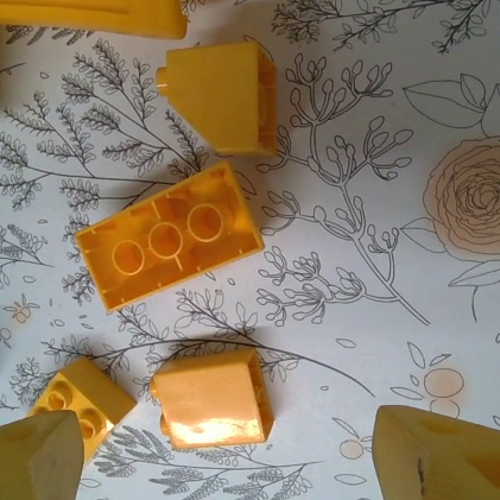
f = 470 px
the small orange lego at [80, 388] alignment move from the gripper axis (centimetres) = 6 left, then 6 down
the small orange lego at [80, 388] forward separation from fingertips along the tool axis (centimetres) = 8
